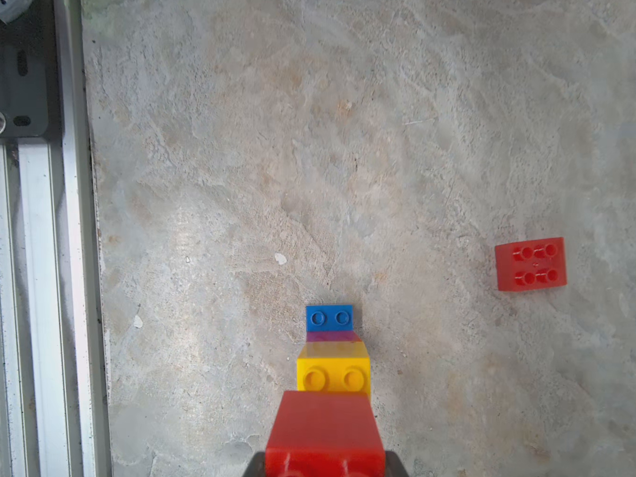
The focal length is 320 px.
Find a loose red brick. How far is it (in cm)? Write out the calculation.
Pixel: (530, 263)
Edge pixels: (528, 241), (533, 289)
Span in the image = √((533 − 528)² + (289 − 241)²) = 48 px
Actual span ≈ 3.1 cm
Depth = focal length × actual span ÷ span in the image = 320 × 3.1 ÷ 48 = 20.7 cm
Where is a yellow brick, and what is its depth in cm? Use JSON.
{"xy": [333, 375], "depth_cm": 12.9}
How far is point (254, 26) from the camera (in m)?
0.231
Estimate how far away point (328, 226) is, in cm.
23.4
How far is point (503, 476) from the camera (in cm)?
24.1
